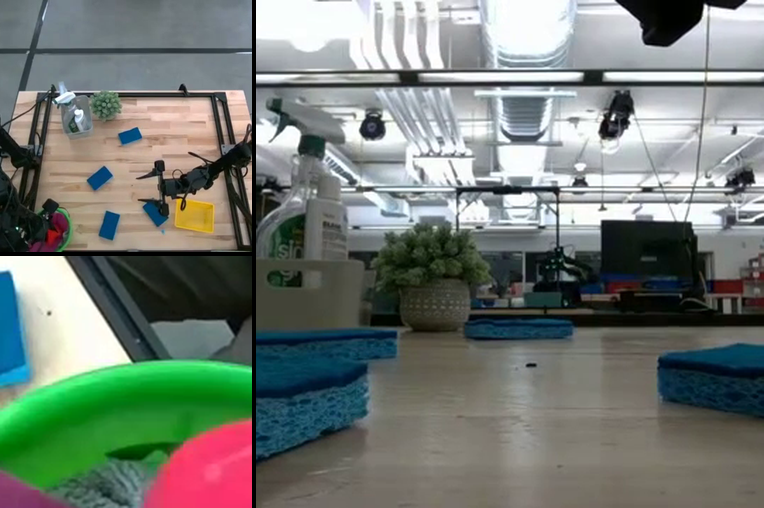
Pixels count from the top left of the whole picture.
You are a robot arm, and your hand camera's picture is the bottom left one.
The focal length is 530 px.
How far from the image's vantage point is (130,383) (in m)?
0.139

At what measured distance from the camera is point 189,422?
0.467 feet

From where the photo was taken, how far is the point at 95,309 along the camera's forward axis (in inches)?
12.37

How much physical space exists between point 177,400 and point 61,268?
207 millimetres

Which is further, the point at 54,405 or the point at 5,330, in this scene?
the point at 5,330

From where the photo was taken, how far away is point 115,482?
0.141m

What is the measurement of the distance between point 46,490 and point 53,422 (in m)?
0.019

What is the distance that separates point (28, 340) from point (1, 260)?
0.058 meters

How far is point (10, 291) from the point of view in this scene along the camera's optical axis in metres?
0.299

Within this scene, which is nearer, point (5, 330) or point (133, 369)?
point (133, 369)

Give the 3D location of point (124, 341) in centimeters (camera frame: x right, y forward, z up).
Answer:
(0.0, 30.4, 2.2)

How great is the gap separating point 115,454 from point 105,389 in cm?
1.9

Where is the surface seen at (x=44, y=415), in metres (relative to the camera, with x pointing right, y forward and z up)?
(-0.020, 0.136, -0.009)

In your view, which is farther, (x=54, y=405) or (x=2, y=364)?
(x=2, y=364)

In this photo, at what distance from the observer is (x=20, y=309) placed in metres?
0.313

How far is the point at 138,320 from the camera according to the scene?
311 mm

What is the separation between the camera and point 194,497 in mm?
83
